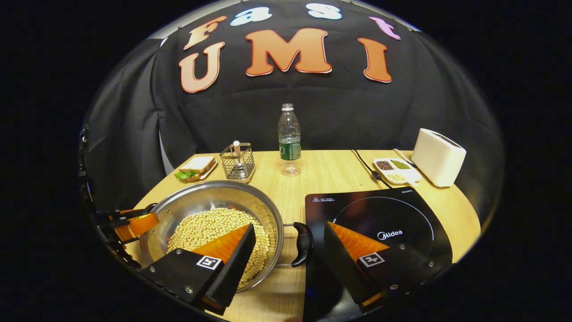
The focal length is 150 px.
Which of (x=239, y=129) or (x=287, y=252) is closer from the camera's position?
(x=287, y=252)

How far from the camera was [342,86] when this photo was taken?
0.51 m

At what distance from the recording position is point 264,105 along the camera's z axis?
586mm

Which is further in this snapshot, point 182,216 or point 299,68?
point 299,68

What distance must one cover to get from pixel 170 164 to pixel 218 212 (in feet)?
2.16

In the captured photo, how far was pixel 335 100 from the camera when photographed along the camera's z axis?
0.55 m

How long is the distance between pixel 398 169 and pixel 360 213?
0.33 metres

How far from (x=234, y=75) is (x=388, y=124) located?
783 mm

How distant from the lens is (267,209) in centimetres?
21.7

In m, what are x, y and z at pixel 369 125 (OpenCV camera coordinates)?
(0.404, -0.212, 0.598)

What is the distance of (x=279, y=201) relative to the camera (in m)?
0.34

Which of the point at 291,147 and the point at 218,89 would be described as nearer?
the point at 291,147

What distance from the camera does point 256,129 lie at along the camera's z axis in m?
0.64

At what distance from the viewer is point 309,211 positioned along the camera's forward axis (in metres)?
0.24

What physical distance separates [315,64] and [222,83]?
42.4 centimetres

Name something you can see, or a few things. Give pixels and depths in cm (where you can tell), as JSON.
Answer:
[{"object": "induction cooktop", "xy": [384, 223], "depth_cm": 18.6}, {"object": "wire basket", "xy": [237, 163]}, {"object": "toaster", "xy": [438, 156]}, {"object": "water bottle", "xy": [289, 141]}]

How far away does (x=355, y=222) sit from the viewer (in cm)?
20.3

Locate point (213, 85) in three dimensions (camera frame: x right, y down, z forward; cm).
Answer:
(-33.9, -41.3, 51.2)
